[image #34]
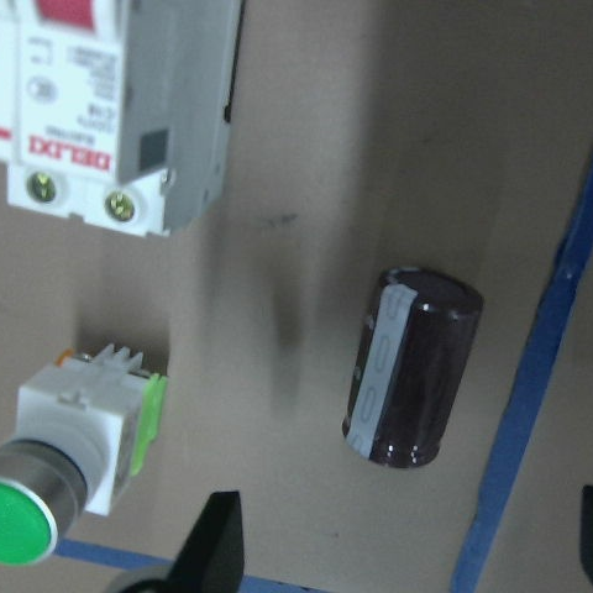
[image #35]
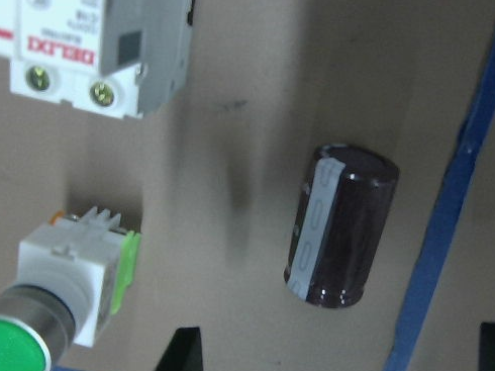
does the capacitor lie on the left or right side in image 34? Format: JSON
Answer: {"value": "right"}
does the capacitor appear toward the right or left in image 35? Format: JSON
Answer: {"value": "right"}
